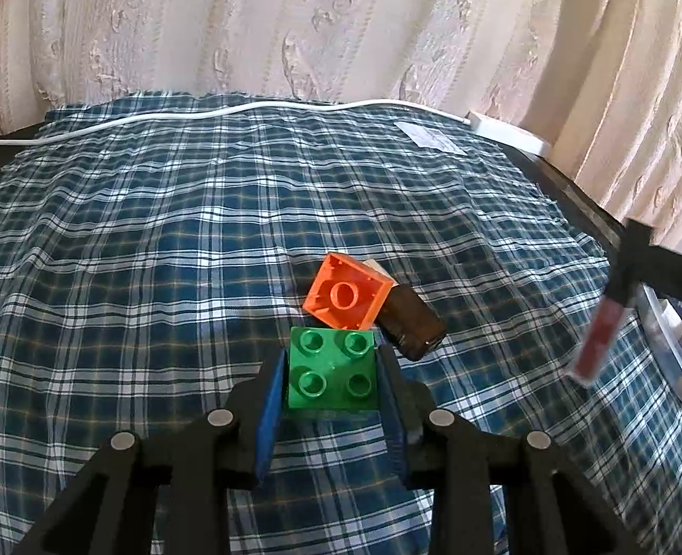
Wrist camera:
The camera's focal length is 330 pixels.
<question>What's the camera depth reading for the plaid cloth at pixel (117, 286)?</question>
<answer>150 mm.</answer>
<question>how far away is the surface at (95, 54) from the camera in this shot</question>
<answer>248 mm.</answer>
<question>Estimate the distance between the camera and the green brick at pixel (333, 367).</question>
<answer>110 mm.</answer>
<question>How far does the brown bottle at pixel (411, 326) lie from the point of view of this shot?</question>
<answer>157 mm.</answer>
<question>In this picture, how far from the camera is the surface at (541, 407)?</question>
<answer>153 mm.</answer>
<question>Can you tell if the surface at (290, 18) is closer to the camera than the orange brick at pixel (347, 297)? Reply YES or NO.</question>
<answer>NO.</answer>
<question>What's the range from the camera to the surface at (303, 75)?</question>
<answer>375 mm.</answer>
